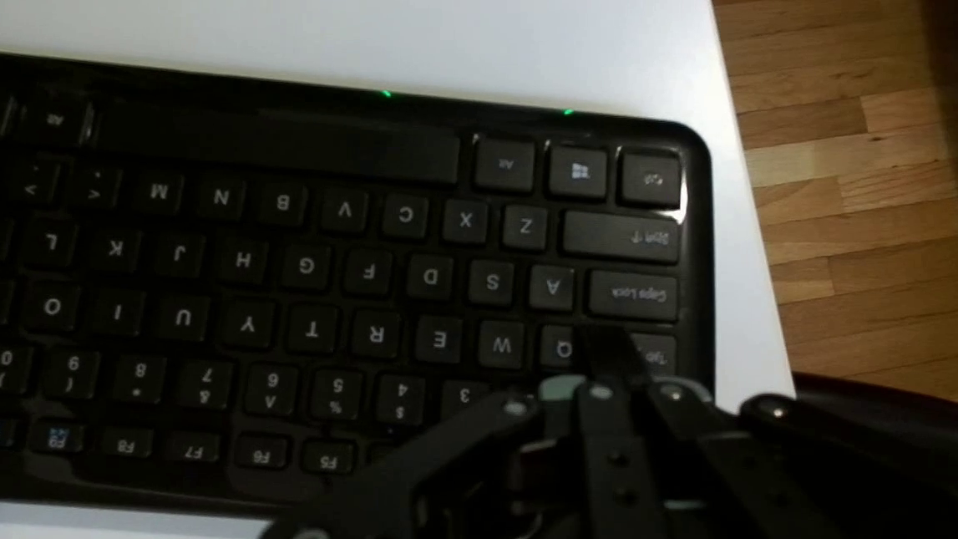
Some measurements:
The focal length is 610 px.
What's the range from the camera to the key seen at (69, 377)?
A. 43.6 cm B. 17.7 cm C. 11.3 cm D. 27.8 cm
B. 17.7 cm
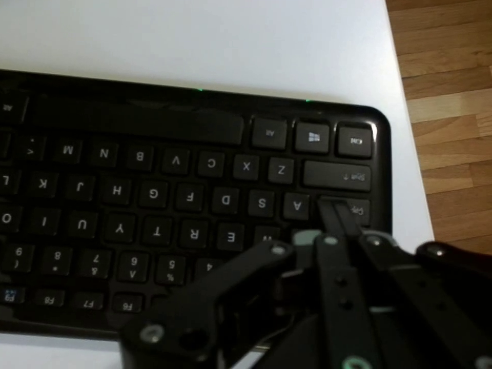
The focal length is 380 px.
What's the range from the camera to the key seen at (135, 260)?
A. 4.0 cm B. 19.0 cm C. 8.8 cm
B. 19.0 cm
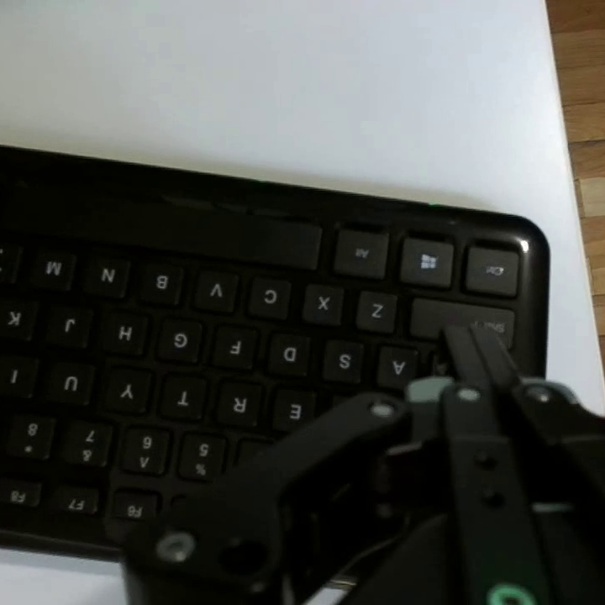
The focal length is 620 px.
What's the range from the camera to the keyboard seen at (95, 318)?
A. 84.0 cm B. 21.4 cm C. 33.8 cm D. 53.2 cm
B. 21.4 cm
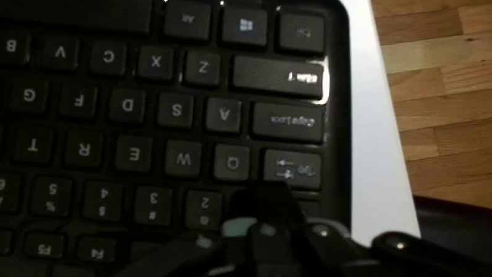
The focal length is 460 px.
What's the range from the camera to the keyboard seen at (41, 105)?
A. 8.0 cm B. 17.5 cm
B. 17.5 cm
